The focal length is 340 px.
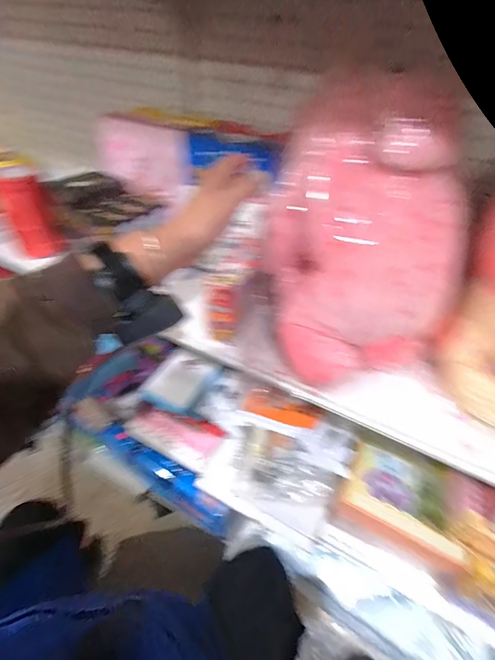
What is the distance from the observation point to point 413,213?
12.83 inches

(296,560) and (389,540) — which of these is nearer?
(389,540)

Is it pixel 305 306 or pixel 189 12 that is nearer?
pixel 305 306

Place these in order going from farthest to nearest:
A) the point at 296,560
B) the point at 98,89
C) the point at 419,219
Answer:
the point at 98,89
the point at 296,560
the point at 419,219

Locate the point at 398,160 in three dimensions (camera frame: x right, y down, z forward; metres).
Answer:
(0.141, -0.158, 0.316)

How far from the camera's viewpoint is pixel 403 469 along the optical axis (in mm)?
600

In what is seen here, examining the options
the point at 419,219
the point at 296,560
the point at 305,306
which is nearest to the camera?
the point at 419,219

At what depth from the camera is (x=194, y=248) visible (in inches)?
13.45

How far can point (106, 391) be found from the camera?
729mm

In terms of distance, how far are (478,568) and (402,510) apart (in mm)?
116

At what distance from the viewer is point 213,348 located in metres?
0.483

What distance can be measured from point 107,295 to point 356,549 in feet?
2.002

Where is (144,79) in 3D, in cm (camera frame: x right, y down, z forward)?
(-21.1, -51.4, 69.4)

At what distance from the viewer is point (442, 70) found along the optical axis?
41.0 centimetres

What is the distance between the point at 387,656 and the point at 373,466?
0.352 meters

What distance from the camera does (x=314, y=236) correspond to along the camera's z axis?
0.364 metres

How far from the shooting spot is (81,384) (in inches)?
27.21

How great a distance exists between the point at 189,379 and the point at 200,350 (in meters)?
0.257

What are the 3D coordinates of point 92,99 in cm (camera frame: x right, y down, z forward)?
(-38.0, -56.3, 82.6)

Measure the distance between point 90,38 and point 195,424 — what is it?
802 mm

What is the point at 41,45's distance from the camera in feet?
2.494

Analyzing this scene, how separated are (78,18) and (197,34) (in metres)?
0.212

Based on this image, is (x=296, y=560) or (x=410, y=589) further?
(x=296, y=560)
